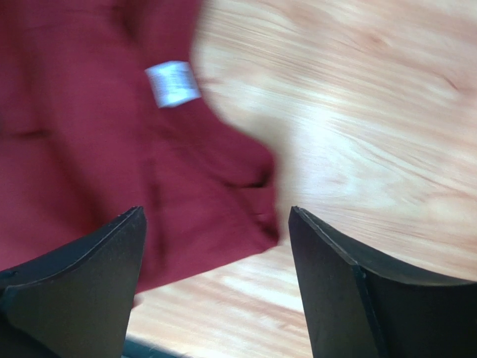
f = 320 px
[request] Which way is the white label, left or right of the gripper jaws?
[A] right [B] left
[reply] [B]
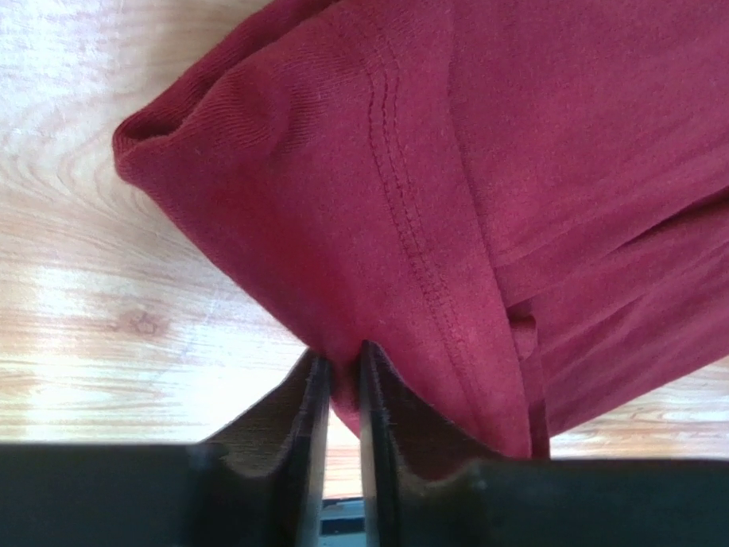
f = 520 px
[request] Which way is the cloth at x=392, y=236, left or right of the gripper jaws?
[A] left [B] right
[reply] [B]
